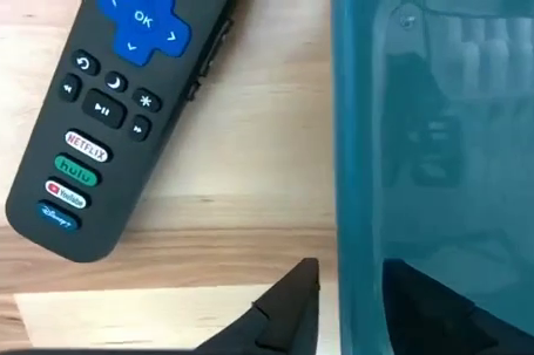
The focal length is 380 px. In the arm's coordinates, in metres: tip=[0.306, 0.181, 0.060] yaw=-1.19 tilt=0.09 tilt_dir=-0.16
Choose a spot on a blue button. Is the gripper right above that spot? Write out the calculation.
Blue button: pixel (48, 211)
Spot straight below the gripper: (335, 234)
Gap right in the image ≈ -0.105 m
Gap up in the image ≈ 0.013 m
Image right, in the arm's axes = (cos(yaw), sin(yaw)) = (cos(-1.19), sin(-1.19)) = (0.372, -0.928)
Image up, in the arm's axes = (-sin(yaw), cos(yaw)) = (0.928, 0.372)
Move = gap right · image right + gap up · image up = -0.105 · (0.372, -0.928) + 0.013 · (0.928, 0.372) = (-0.027, 0.102) m
Goal = tip + move = (0.306, 0.181) + (-0.027, 0.102) = (0.279, 0.283) m
Length of the move = √((-0.027)² + 0.102²) = 0.106 m
Lined up (within 0.02 m)? 0.106 ≥ 0.02, so no
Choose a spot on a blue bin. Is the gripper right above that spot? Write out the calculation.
Blue bin: pixel (511, 100)
Spot straight below the gripper: (335, 234)
Gap right in the image ≈ 0.064 m
Gap up in the image ≈ 0.051 m
Image right, in the arm's axes = (cos(yaw), sin(yaw)) = (cos(-1.19), sin(-1.19)) = (0.372, -0.928)
Image up, in the arm's axes = (-sin(yaw), cos(yaw)) = (0.928, 0.372)
Move = gap right · image right + gap up · image up = 0.064 · (0.372, -0.928) + 0.051 · (0.928, 0.372) = (0.071, -0.040) m
Goal = tip + move = (0.306, 0.181) + (0.071, -0.040) = (0.377, 0.141) m
Length of the move = √(0.071² + (-0.040)²) = 0.081 m
Lined up (within 0.02 m)? 0.081 ≥ 0.02, so no
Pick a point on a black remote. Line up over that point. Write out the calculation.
Black remote: pixel (142, 45)
Spot straight below the gripper: (335, 234)
Gap right in the image ≈ -0.061 m
Gap up in the image ≈ 0.068 m
Image right, in the arm's axes = (cos(yaw), sin(yaw)) = (cos(-1.19), sin(-1.19)) = (0.372, -0.928)
Image up, in the arm's axes = (-sin(yaw), cos(yaw)) = (0.928, 0.372)
Move = gap right · image right + gap up · image up = -0.061 · (0.372, -0.928) + 0.068 · (0.928, 0.372) = (0.040, 0.082) m
Goal = tip + move = (0.306, 0.181) + (0.040, 0.082) = (0.346, 0.263) m
Length of the move = √(0.040² + 0.082²) = 0.091 m
Already lined up (within 0.02 m)? 0.091 ≥ 0.02, so no
